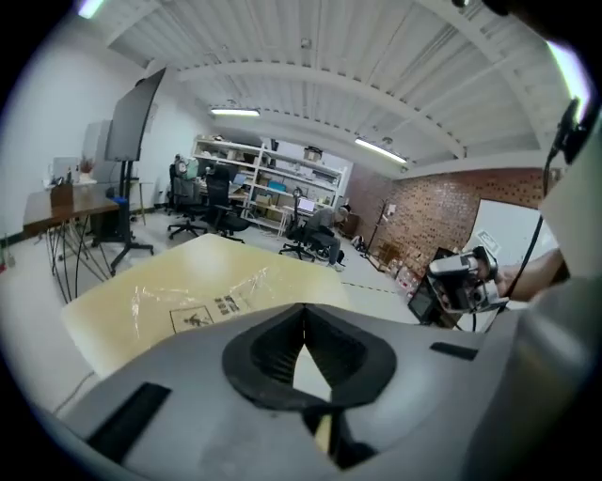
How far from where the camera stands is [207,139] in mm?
2800

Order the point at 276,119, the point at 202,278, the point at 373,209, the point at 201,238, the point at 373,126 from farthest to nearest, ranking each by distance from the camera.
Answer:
1. the point at 373,209
2. the point at 276,119
3. the point at 373,126
4. the point at 201,238
5. the point at 202,278

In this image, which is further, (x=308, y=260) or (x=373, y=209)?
(x=373, y=209)

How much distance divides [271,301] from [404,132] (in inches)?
138.14

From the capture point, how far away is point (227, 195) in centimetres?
197.4

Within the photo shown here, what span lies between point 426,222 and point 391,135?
198.3 centimetres

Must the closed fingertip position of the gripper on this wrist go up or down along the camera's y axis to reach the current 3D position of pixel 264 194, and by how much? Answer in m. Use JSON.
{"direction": "up", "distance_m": 1.039}

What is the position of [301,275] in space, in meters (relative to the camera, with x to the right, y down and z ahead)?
(-0.004, 0.145, 0.501)

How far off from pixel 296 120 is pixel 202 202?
2865 millimetres

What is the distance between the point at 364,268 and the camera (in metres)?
3.06

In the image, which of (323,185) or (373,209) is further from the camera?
(373,209)

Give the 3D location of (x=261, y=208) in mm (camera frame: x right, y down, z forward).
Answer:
(-1208, -808, 4007)

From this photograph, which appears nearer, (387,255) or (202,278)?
(202,278)

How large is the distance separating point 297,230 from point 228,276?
1854mm

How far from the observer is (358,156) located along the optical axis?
337.4cm

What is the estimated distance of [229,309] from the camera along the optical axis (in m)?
0.26

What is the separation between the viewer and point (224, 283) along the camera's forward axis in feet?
1.09

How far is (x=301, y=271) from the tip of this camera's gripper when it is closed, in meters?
0.44

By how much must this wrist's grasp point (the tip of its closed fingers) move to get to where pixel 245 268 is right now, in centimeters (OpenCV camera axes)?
(-19.3, 5.2, 32.3)

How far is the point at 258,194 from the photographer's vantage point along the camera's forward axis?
302.3 centimetres

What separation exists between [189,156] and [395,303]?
5407 millimetres

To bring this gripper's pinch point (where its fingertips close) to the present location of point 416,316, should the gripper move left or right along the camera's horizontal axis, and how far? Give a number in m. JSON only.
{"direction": "right", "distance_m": 1.697}

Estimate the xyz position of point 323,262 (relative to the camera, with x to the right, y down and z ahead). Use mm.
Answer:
(391, 511, 2641)

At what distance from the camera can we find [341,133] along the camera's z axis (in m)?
2.99

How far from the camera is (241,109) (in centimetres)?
218.8

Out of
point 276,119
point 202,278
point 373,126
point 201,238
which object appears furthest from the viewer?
point 276,119

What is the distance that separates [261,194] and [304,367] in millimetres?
3369
